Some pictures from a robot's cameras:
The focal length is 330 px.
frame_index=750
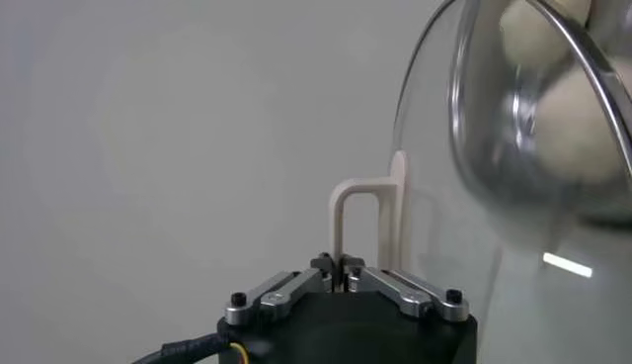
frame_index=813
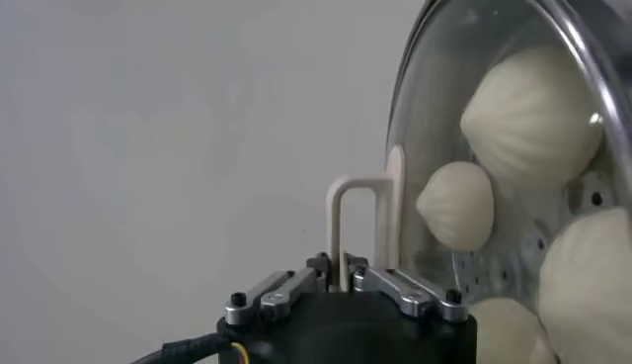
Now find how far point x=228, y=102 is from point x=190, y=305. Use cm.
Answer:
~35.5 centimetres
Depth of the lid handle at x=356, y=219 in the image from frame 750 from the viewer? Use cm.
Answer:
~58.5 centimetres
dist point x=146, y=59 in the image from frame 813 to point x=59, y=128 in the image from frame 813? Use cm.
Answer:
~19.0 centimetres
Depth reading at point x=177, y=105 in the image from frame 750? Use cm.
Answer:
~56.4 centimetres
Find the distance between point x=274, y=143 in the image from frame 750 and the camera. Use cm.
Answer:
~56.7 centimetres
